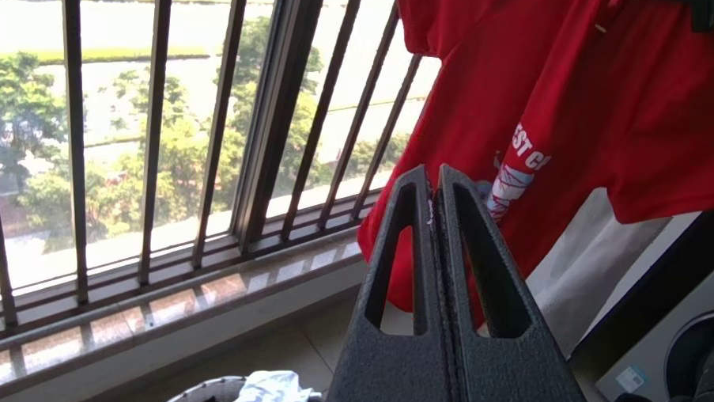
[request] farther from camera: the garment at [575, 70] or the surface at [98, 173]?
[reply] The surface at [98, 173].
[request] Estimate how far from the lens the surface at [377, 134] is.
[reply] Roughly 143.6cm.
[request] camera to the surface at [576, 93] distance pls
[reply] Roughly 61.8cm.
[request] How far off is the surface at [209, 282] from whoever took this picture?
[reply] Roughly 126.4cm.
[request] How far into the scene is the surface at [258, 395], counting from the camera?
[reply] Roughly 103.2cm.
[request] Estimate depth: the surface at [639, 379].
[reply] Roughly 151.1cm.
[request] How far from the camera would you say the surface at [562, 4] is?
[reply] Roughly 59.6cm.
[request] How much is the distance from the garment at [575, 70] to the surface at [576, 93]?
[reply] Roughly 3.0cm.
